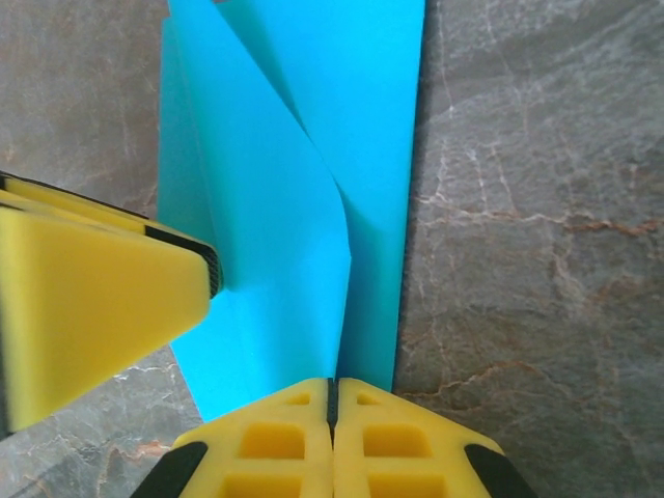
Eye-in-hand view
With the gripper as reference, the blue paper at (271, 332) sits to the left.
